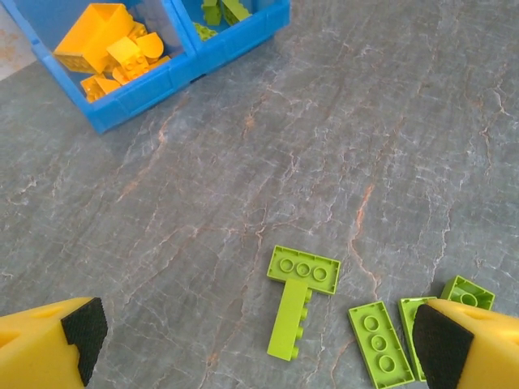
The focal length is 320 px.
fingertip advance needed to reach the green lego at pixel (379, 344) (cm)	11.9
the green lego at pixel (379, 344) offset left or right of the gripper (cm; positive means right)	10.2
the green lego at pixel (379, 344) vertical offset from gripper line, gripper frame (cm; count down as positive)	15.8
